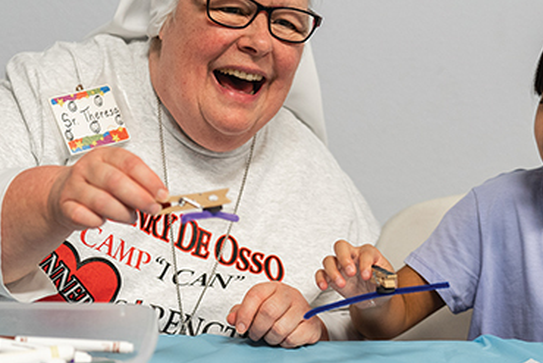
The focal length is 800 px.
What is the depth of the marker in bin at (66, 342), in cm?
92.3
